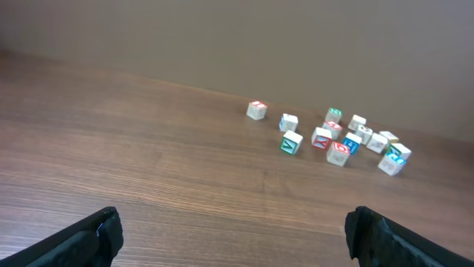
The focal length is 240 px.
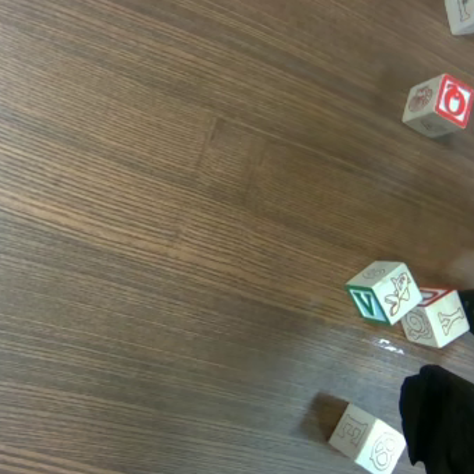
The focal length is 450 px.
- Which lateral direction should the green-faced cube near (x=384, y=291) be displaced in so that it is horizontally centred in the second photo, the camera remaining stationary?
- Left
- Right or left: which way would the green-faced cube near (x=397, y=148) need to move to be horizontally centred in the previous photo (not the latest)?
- Left
